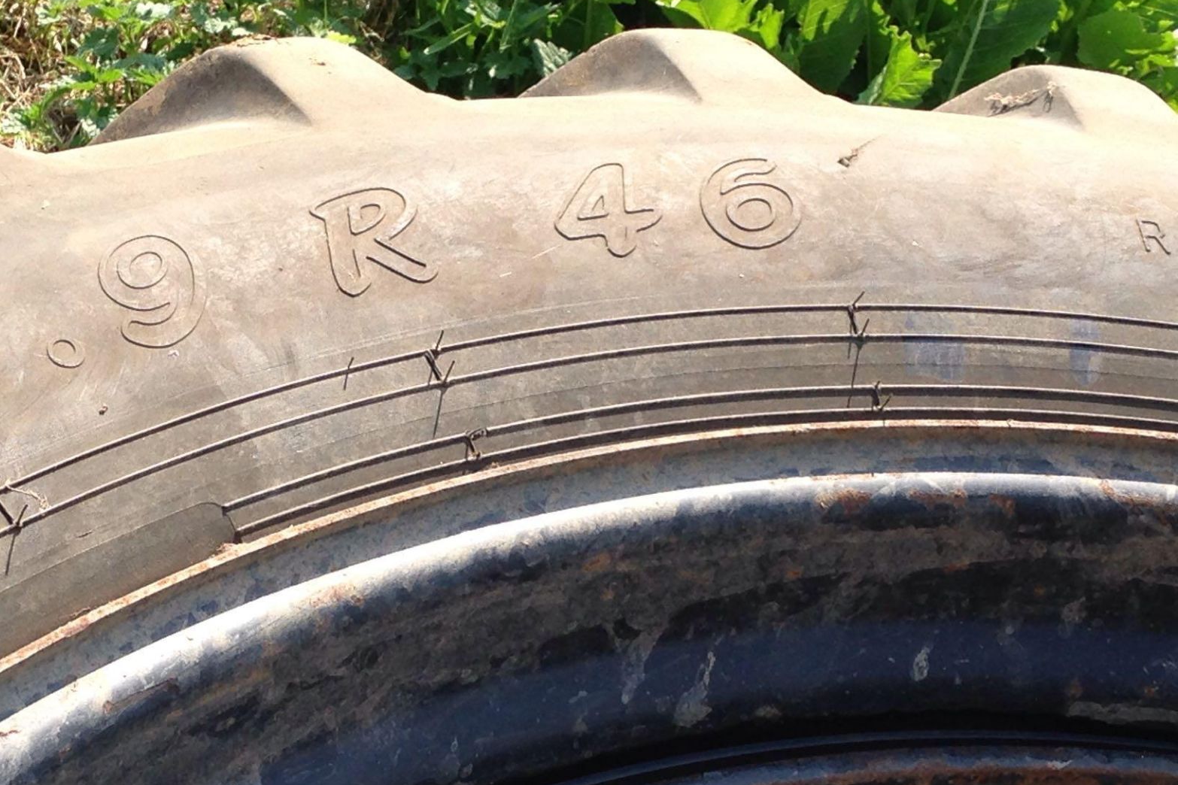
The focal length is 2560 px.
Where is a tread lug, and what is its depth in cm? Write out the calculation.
Pixel: (265, 89)
Opposite edges: (101, 132), (427, 95)
Size in pixels = sqrt((427 - 101)^2 + (132 - 95)^2) = 328 px
Actual size: about 15.4 cm
Distance from the camera = focal length * actual size / size in pixels = 2560 * 15.4 / 328 = 120.2 cm
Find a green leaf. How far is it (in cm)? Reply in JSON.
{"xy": [999, 24], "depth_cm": 163.4}
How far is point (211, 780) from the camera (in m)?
1.022
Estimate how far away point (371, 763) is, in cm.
105.3
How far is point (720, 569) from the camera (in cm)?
107.5
